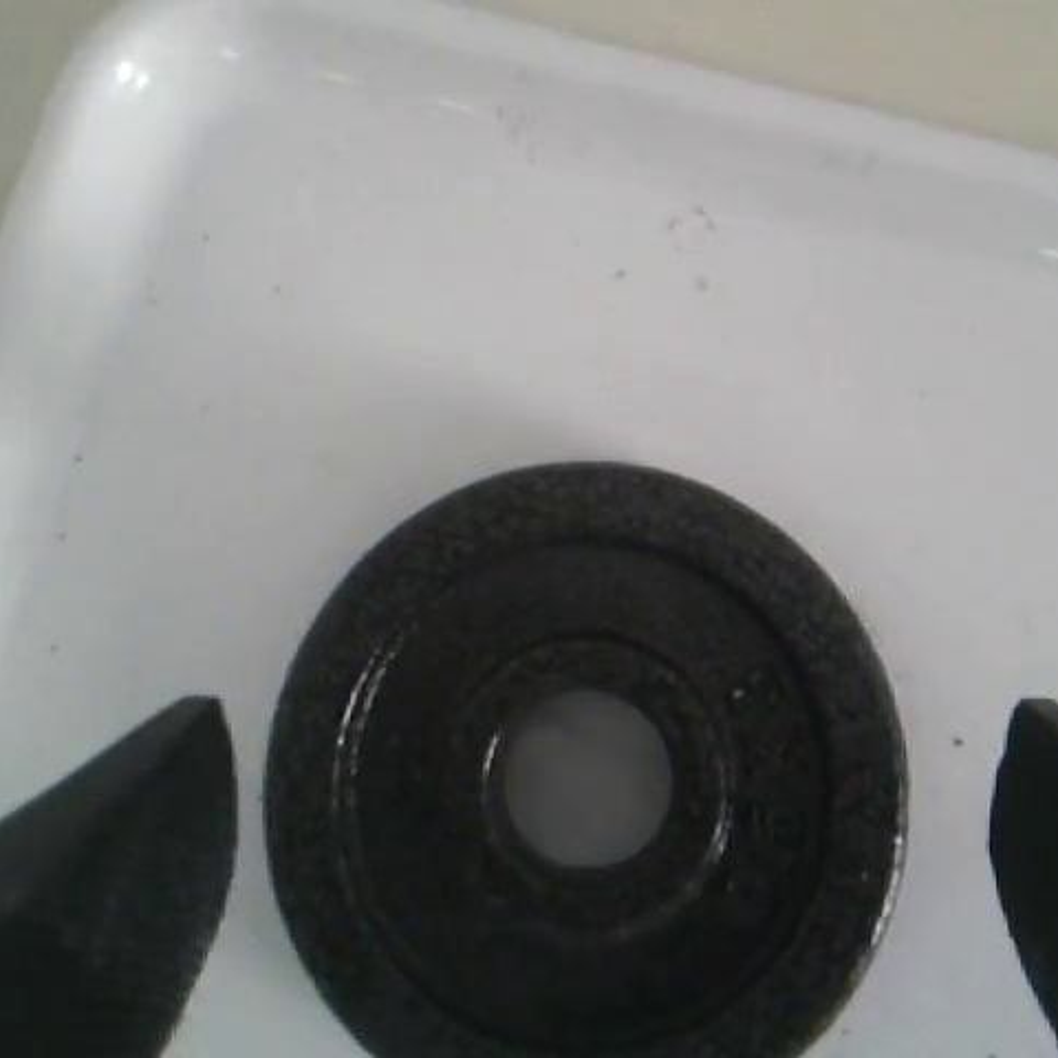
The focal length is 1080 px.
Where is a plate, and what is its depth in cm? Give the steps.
Location: (799, 728)
Edges: (267, 760), (904, 760)
Span in the image = 904 - 267 = 637 px
True span ~ 8.8 cm
Depth = focal length * true span / span in the image = 1080 * 8.8 / 637 = 14.9 cm
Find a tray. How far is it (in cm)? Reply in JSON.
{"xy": [591, 289], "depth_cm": 17.9}
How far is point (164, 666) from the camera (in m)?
0.17
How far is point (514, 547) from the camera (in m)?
0.16
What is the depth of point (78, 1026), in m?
0.09
